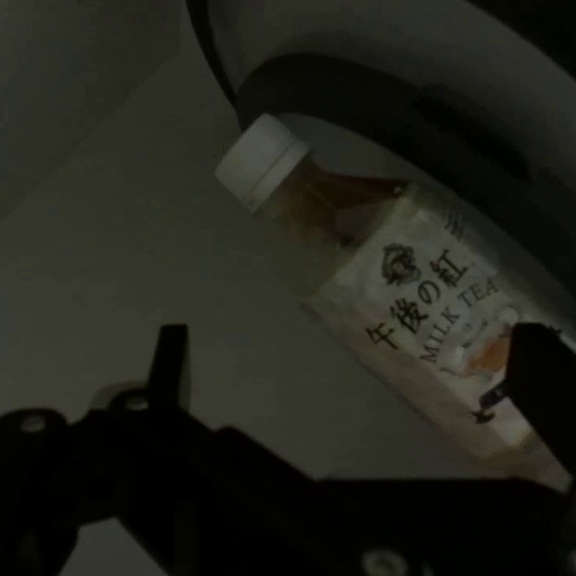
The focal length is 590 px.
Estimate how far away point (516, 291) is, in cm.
19.4
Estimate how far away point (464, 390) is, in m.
0.191
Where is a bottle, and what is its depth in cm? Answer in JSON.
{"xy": [396, 270], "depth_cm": 18.7}
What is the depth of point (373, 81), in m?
0.200
